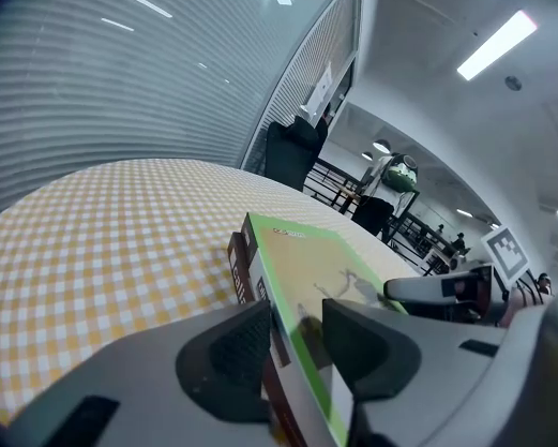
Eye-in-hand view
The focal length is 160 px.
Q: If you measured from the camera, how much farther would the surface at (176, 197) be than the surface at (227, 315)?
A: 19.2 centimetres more distance.
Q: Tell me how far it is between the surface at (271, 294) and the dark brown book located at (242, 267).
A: 5.7 centimetres
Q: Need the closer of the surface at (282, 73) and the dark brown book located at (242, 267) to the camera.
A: Should be the dark brown book located at (242, 267).
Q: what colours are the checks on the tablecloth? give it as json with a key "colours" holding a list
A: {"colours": ["yellow", "white"]}
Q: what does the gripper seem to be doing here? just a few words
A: gripping a book
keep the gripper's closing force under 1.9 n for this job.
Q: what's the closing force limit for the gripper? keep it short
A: 1.9 n
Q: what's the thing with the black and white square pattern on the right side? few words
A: a printed fiducial marker
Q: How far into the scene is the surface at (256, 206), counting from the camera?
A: About 37.5 centimetres from the camera.
